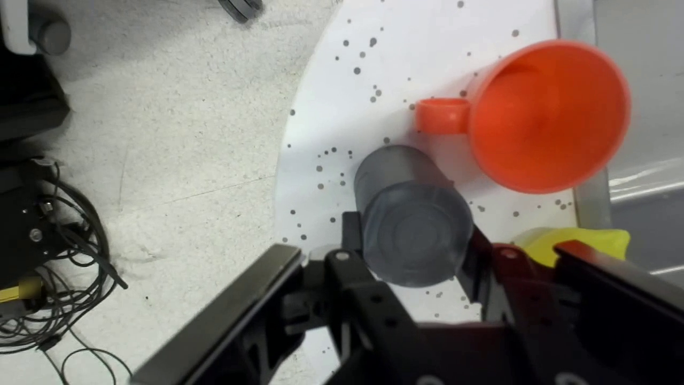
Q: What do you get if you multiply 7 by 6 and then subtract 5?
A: Seven times six is 42, and taking away 5 leaves 37.
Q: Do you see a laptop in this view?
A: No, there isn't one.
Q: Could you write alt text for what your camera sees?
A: A robot gripper reaches over a speckled white surface among colourful items, with a pale floor and tangled cables off to the side.
Q: Distance of the orange cup @ (550,117) relative to the white speckled counter @ (320,123)? Give it in cm.
A: 10.3
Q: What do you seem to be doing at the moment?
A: Picking up or placing an object
